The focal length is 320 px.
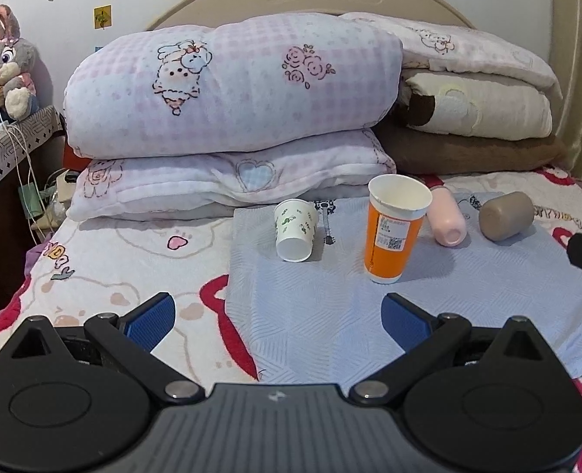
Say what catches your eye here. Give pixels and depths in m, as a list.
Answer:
- orange cup [394,234]: 0.386 m
- pink cup [448,221]: 0.481 m
- small floral cup [295,230]: 0.474 m
- pale blue mat [314,312]: 0.414 m

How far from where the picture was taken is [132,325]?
10.2 cm

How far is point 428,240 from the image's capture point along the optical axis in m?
0.517

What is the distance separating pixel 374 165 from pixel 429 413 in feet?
1.881

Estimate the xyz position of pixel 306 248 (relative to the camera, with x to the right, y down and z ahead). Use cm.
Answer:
(2.3, 1.8, 47.8)

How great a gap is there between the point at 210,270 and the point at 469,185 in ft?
2.049

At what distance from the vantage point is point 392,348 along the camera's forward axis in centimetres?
36.0

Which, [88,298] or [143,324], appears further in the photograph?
[88,298]

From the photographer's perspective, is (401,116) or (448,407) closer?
(448,407)

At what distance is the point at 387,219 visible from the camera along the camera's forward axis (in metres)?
0.376

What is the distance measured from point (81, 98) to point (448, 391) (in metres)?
0.608

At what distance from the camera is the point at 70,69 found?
36.75 inches

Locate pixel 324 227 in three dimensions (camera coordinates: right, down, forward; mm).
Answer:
(59, -15, 563)

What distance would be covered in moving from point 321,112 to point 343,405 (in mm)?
523

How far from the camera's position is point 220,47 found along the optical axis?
0.469m

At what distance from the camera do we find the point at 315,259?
49.8 cm

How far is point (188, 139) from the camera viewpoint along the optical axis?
509 mm

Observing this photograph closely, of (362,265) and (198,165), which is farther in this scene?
(198,165)
